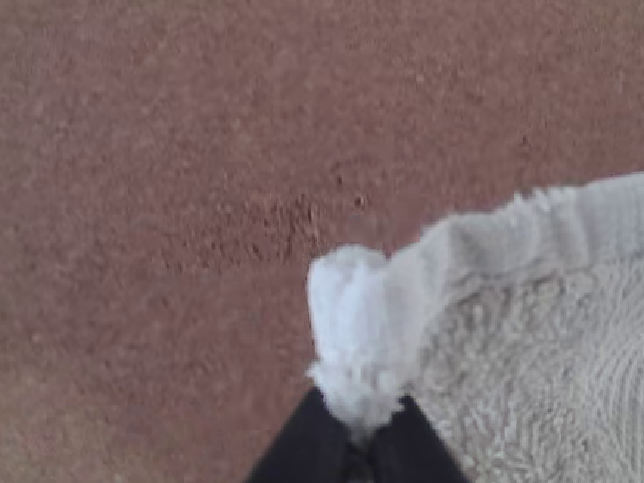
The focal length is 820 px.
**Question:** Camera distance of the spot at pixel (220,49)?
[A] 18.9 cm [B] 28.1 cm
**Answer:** A

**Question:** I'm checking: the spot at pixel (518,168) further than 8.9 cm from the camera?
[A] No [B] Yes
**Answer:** B

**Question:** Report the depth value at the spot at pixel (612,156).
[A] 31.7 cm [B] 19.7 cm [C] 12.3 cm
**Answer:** B

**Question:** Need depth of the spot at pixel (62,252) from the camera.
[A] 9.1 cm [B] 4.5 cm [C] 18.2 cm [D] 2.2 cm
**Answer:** C

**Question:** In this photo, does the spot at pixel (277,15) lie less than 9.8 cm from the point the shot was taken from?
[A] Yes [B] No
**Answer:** B

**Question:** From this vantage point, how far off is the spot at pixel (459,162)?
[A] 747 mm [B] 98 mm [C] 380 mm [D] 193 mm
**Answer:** D

